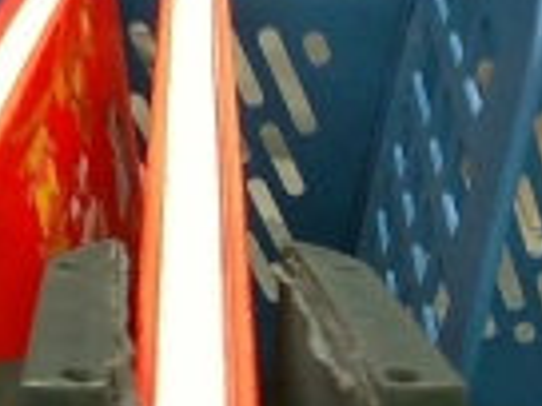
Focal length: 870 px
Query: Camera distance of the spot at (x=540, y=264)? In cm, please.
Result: In this image, the depth of the spot at (x=540, y=264) is roughly 24.6 centimeters.
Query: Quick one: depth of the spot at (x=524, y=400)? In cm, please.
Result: Seen from the camera, the spot at (x=524, y=400) lies at a depth of 27.5 centimeters.
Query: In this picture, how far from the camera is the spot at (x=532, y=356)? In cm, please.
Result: From the viewpoint of this photo, the spot at (x=532, y=356) is 26.5 centimeters away.
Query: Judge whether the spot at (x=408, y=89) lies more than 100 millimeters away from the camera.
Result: yes
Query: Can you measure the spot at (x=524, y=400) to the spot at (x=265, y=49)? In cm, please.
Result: The spot at (x=524, y=400) and the spot at (x=265, y=49) sit about 13.8 centimeters from each other.
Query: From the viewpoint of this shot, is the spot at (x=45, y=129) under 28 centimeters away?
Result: yes
